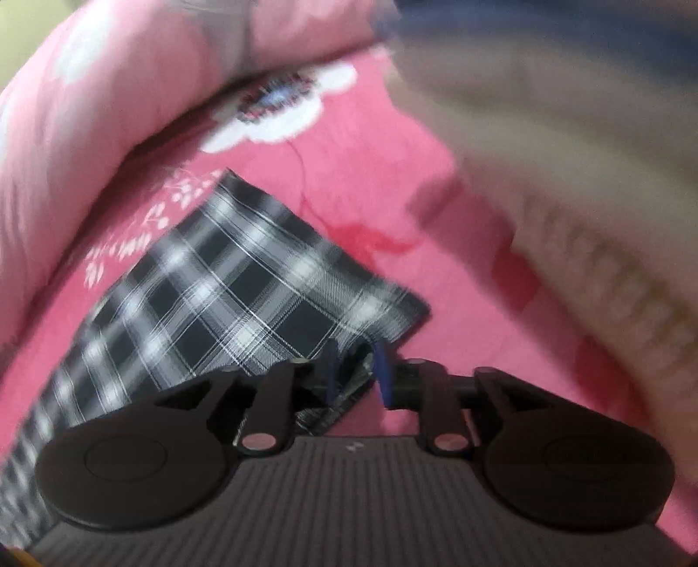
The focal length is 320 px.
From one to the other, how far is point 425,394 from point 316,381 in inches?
1.28

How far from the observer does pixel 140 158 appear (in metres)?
0.327

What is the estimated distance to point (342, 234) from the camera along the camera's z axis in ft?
0.759

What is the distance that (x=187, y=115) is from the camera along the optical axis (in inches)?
13.98

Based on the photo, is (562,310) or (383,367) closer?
(383,367)

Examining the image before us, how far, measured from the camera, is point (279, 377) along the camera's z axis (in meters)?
0.088

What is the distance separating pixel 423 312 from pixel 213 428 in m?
0.146

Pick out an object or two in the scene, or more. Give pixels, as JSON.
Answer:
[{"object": "plaid cloth", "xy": [227, 279]}, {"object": "bedsheet", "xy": [349, 175]}]

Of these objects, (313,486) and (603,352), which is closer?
(313,486)

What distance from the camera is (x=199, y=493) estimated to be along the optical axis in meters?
0.045

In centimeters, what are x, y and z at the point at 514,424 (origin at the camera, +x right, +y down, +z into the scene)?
(3.5, 2.7, 6.2)

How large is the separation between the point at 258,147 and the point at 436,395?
12.27 inches

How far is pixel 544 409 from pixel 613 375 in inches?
5.56

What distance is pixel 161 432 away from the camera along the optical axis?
0.187ft

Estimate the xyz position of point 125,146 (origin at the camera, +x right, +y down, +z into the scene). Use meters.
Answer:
(-0.267, -0.179, 0.275)

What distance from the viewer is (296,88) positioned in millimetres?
346

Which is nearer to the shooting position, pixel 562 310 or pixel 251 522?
pixel 251 522

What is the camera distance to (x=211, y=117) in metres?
0.346
